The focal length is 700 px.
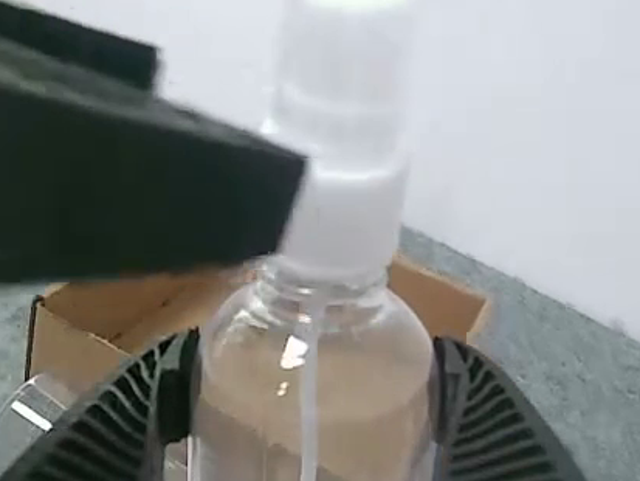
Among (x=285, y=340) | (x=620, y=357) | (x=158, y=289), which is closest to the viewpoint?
(x=285, y=340)

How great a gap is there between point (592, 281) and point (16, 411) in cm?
33.3

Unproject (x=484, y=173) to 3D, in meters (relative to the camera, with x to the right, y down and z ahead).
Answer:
(0.106, -0.044, 0.453)

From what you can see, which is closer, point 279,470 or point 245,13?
point 279,470

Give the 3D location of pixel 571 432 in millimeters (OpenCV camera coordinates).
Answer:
(124, 94, 352)

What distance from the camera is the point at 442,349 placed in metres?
0.125

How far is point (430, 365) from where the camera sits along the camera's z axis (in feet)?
0.403

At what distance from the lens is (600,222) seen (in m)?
0.429

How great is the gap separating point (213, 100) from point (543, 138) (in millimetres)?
248

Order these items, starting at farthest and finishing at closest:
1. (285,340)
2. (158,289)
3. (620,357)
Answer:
(620,357), (158,289), (285,340)

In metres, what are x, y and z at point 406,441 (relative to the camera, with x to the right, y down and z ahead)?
(0.015, 0.034, 0.122)

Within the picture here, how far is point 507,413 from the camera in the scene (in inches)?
4.09

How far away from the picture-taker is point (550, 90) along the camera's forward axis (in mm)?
424

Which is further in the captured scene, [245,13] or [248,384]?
[245,13]

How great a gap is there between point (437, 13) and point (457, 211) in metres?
0.129

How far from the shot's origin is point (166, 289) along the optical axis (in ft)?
1.141

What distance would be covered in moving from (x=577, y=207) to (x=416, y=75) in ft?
0.432

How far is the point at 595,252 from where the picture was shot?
0.434 m

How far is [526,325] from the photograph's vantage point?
1.379ft

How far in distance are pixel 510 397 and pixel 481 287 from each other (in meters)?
0.342

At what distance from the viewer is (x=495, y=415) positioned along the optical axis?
0.347 ft

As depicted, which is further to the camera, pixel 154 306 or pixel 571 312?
pixel 571 312

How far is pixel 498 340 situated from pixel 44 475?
1.123 feet
